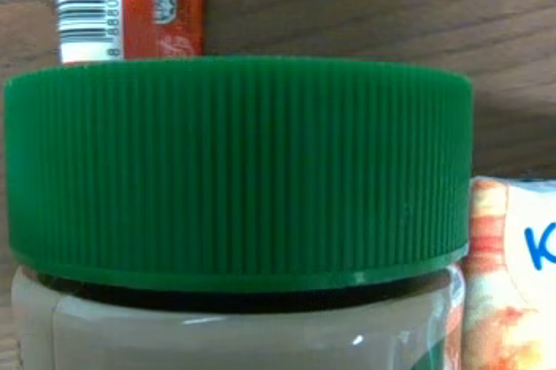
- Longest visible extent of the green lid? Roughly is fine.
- 61 millimetres.
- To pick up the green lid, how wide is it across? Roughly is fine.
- 24 millimetres.
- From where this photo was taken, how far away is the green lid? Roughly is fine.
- 54 millimetres.
